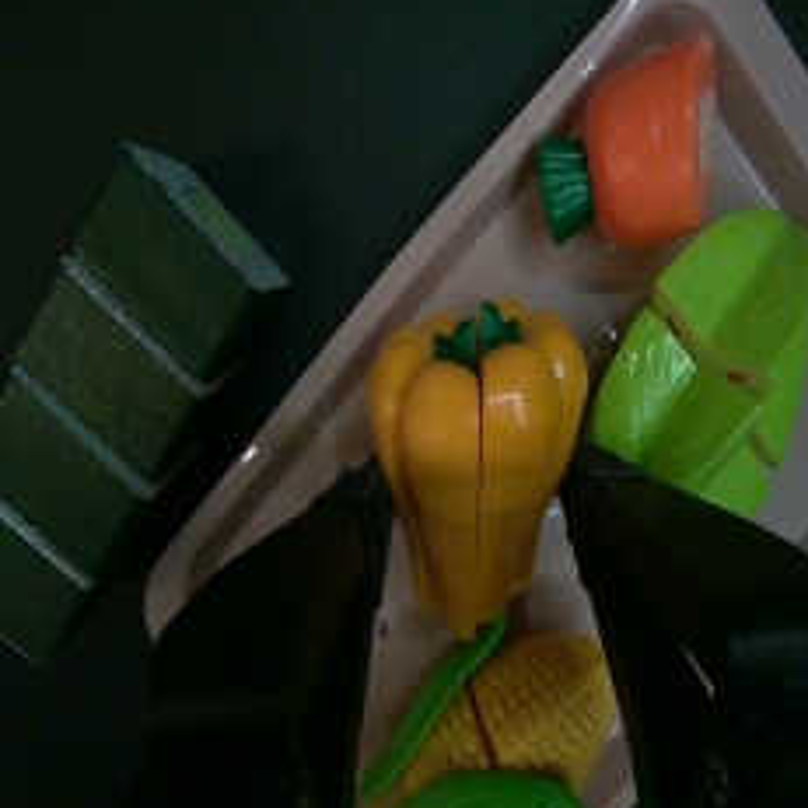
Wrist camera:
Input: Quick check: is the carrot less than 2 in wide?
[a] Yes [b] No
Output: [a] Yes
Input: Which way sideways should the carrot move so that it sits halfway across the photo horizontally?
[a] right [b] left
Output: [b] left
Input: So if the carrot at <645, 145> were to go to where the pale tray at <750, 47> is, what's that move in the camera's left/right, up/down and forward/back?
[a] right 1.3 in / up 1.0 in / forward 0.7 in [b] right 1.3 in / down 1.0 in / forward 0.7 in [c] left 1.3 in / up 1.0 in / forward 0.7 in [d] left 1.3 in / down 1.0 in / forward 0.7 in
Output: [a] right 1.3 in / up 1.0 in / forward 0.7 in
